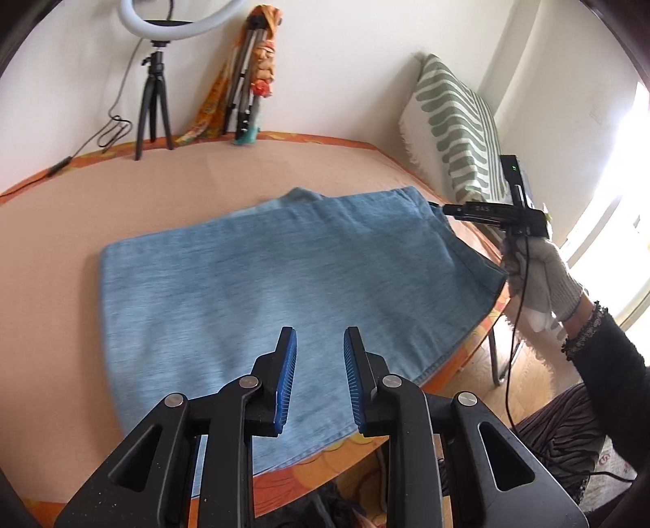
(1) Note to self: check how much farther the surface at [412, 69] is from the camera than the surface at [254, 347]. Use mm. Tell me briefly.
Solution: Looks like 409 mm.
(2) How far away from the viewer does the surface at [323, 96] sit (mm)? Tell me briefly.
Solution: The surface at [323, 96] sits about 581 mm away.
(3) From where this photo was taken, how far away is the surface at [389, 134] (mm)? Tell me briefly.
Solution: Around 808 mm.
